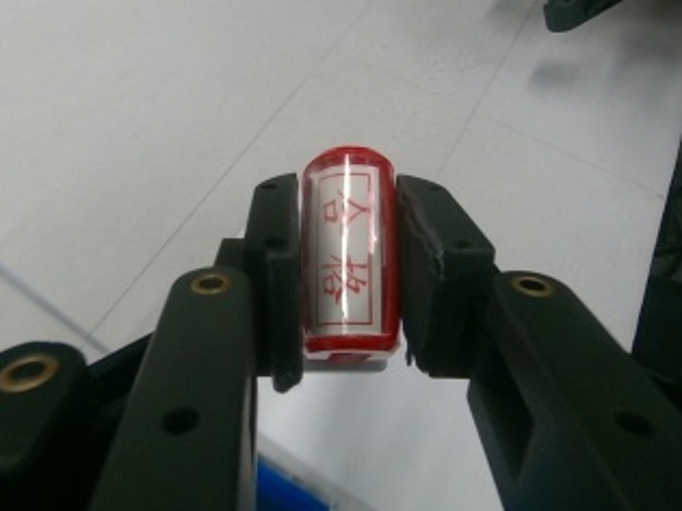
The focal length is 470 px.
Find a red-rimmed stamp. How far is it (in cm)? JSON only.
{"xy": [349, 258], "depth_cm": 10.3}
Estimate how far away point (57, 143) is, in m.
0.237
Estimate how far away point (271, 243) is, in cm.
8.8
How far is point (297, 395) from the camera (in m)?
0.185
